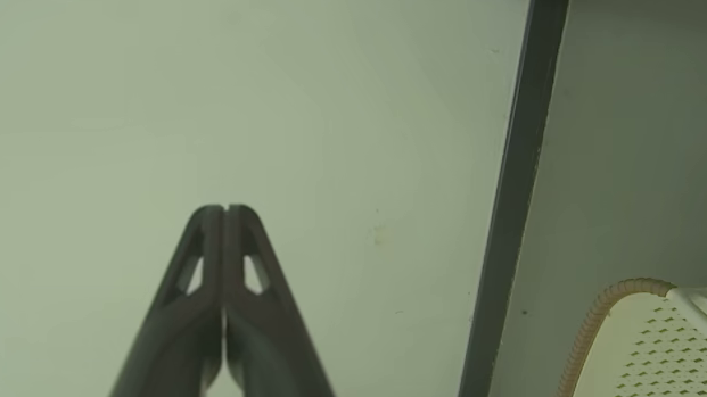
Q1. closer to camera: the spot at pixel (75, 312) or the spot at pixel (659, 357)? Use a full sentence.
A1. Out of the spot at pixel (75, 312) and the spot at pixel (659, 357), closest to the camera is the spot at pixel (659, 357).

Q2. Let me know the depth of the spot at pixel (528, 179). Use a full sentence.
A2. The spot at pixel (528, 179) has a depth from the camera of 0.776m.

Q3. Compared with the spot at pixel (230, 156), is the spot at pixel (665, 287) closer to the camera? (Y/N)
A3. Y

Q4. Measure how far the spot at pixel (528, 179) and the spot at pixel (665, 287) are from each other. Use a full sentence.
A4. The spot at pixel (528, 179) and the spot at pixel (665, 287) sit about 0.363m from each other.

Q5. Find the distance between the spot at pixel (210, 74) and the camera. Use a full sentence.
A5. The distance between the lens and the spot at pixel (210, 74) is 0.591m.

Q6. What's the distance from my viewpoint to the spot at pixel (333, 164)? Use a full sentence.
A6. Looking through the camera, the spot at pixel (333, 164) is about 0.688m away.

